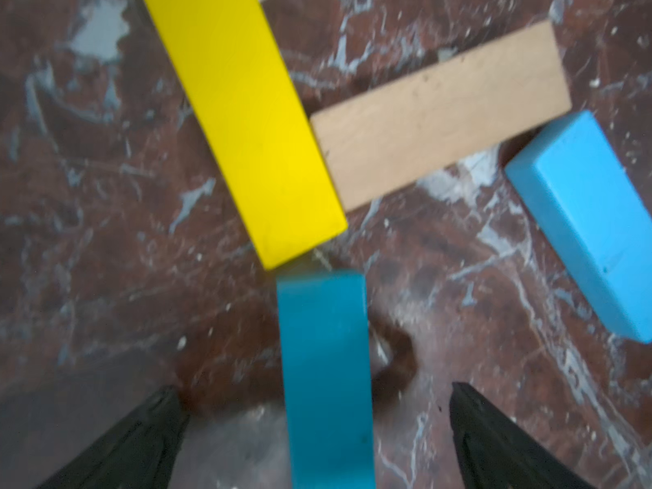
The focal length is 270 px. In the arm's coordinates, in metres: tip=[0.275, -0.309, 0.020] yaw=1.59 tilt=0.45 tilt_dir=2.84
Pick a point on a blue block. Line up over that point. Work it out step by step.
Blue block: pixel (324, 327)
Going straight down, the gripper lands at: (312, 398)
Error right in the image ≈ 0.003 m
Error up in the image ≈ 0.025 m
Image right, in the arm's axes = (cos(yaw), sin(yaw)) = (cos(1.59), sin(1.59)) = (-0.019, 1.000)
Image up, in the arm's axes = (-sin(yaw), cos(yaw)) = (-1.000, -0.019)
Move = error right * image right + error up * image up = 0.003 * (-0.019, 1.000) + 0.025 * (-1.000, -0.019) = (-0.025, 0.003) m
New position = tip + move = (0.275, -0.309) + (-0.025, 0.003) = (0.250, -0.306) m
Length of the move = sqrt((-0.025)^2 + 0.003^2) = 0.025 m
Lined up to begin with (within 0.02 m)? 0.025 >= 0.02, so no
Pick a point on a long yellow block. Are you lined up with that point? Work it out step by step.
Long yellow block: pixel (215, 34)
Going straight down, the gripper lands at: (312, 398)
Error right in the image ≈ -0.029 m
Error up in the image ≈ 0.108 m
Image right, in the arm's axes = (cos(yaw), sin(yaw)) = (cos(1.59), sin(1.59)) = (-0.019, 1.000)
Image up, in the arm's axes = (-sin(yaw), cos(yaw)) = (-1.000, -0.019)
Move = error right * image right + error up * image up = -0.029 * (-0.019, 1.000) + 0.108 * (-1.000, -0.019) = (-0.107, -0.031) m
New position = tip + move = (0.275, -0.309) + (-0.107, -0.031) = (0.168, -0.340) m
Length of the move = sqrt((-0.107)^2 + (-0.031)^2) = 0.111 m
Lined up (within 0.02 m)? 0.111 >= 0.02, so no
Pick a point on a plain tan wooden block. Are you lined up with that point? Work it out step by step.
Plain tan wooden block: pixel (419, 123)
Going straight down, the gripper lands at: (312, 398)
Error right in the image ≈ 0.036 m
Error up in the image ≈ 0.087 m
Image right, in the arm's axes = (cos(yaw), sin(yaw)) = (cos(1.59), sin(1.59)) = (-0.019, 1.000)
Image up, in the arm's axes = (-sin(yaw), cos(yaw)) = (-1.000, -0.019)
Move = error right * image right + error up * image up = 0.036 * (-0.019, 1.000) + 0.087 * (-1.000, -0.019) = (-0.088, 0.034) m
New position = tip + move = (0.275, -0.309) + (-0.088, 0.034) = (0.187, -0.275) m
Length of the move = sqrt((-0.088)^2 + 0.034^2) = 0.094 m
Lined up (within 0.02 m)? 0.094 >= 0.02, so no
